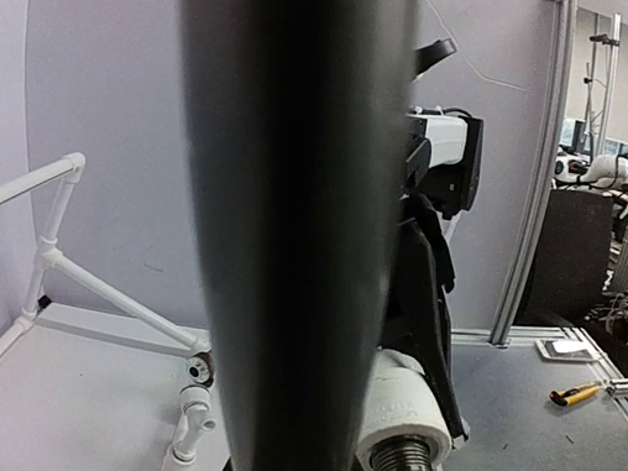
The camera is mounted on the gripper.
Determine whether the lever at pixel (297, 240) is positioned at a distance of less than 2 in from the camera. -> Yep
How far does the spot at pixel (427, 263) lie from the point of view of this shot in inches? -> I'd say 6.7 in.
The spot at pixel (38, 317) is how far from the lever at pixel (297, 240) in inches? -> Roughly 37.9 in in a straight line.
